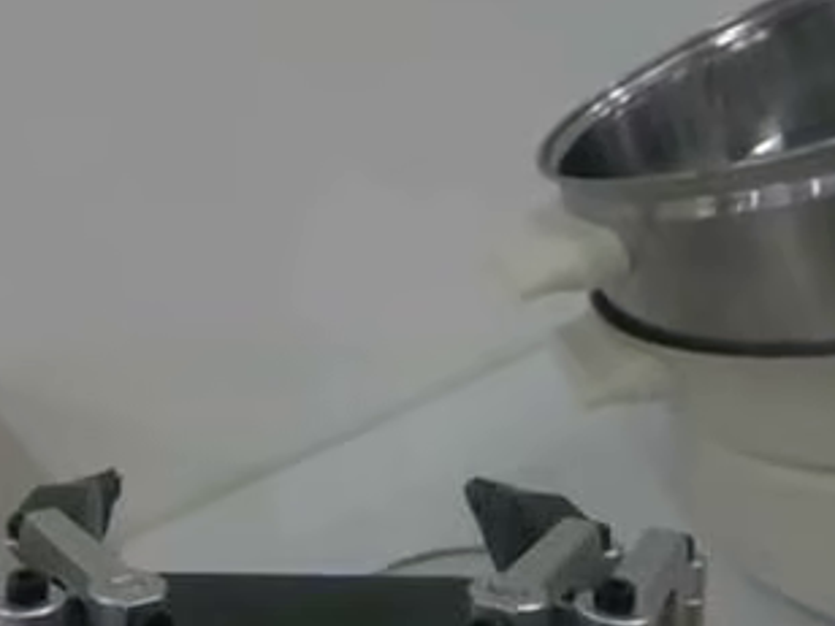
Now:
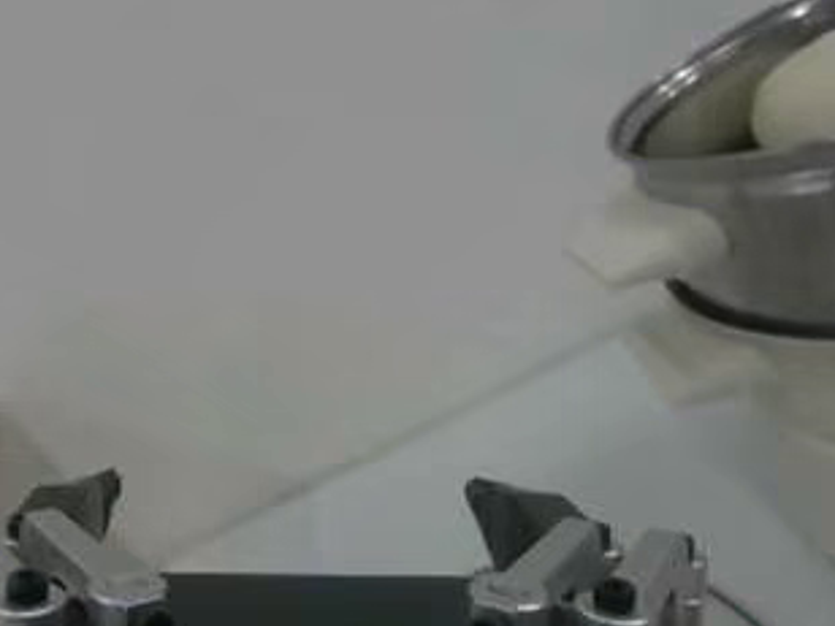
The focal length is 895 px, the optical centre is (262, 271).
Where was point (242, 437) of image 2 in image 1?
[206, 422]
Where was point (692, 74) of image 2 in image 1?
[625, 94]
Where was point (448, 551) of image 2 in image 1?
[390, 538]
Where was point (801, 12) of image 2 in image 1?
[727, 39]
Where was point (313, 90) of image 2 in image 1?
[282, 90]
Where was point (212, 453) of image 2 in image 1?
[176, 437]
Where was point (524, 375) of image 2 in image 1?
[479, 372]
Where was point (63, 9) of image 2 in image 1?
[43, 3]
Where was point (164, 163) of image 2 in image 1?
[136, 156]
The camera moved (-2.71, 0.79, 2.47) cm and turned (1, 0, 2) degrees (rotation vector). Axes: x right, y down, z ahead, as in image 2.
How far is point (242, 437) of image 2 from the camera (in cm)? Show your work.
Same point in image 1: (206, 422)
Lens distortion: small
With the camera's turn undone = (206, 422) rotated by (-1, 0, -2) degrees = (211, 440)
Parallax in x = 211 - 242 = -31 px
Pixels from centre = 211 - 262 = -51 px
Depth = (focal length × move right - pixels from centre × move ahead) / parallax = (895 × (-2.71) - (-51) × 2.47) / (-31) = (-2425.45 - (-125.97)) / (-31) = -2299.48 / (-31) = 74.2 cm
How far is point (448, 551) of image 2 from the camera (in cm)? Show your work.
Same point in image 1: (390, 538)
Lens distortion: small
With the camera's turn undone = (390, 538) rotated by (-1, 0, -2) degrees = (400, 550)
Parallax in x = 400 - 448 = -48 px
Pixels from centre = 400 - 262 = 138 px
Depth = (focal length × move right - pixels from centre × move ahead) / parallax = (895 × (-2.71) - 138 × 2.47) / (-48) = (-2425.45 - 340.86) / (-48) = -2766.31 / (-48) = 57.6 cm
